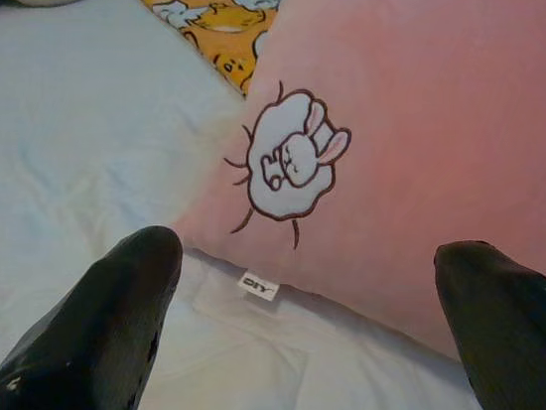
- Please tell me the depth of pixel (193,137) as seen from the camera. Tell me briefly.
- Roughly 46.6 centimeters.
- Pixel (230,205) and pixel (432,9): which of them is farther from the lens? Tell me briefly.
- Pixel (230,205).
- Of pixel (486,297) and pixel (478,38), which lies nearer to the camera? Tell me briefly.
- That's pixel (486,297).
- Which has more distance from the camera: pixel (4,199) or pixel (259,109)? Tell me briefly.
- Pixel (4,199), by depth.
